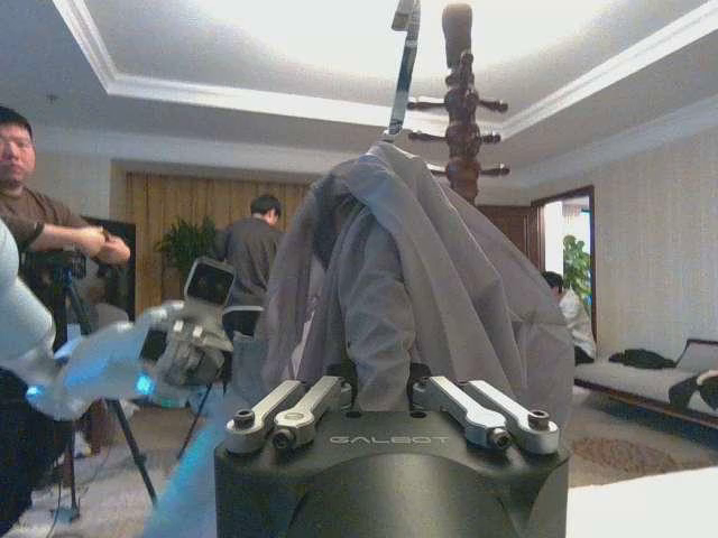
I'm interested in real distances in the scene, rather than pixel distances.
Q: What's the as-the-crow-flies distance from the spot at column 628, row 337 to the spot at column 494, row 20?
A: Somewhere around 3.12 m.
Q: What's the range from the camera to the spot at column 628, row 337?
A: It's roughly 4.08 m from the lens.
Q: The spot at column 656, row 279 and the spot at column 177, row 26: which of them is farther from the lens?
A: My answer is the spot at column 656, row 279.
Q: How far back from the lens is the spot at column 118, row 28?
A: Approximately 2.62 m.
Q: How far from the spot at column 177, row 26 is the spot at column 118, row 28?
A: Around 0.36 m.
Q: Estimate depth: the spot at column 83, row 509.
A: 2.06 m or so.
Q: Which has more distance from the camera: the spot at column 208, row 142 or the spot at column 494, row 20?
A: The spot at column 208, row 142 is farther.
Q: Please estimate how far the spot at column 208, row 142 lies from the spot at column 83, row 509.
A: Straight line: 3.40 m.
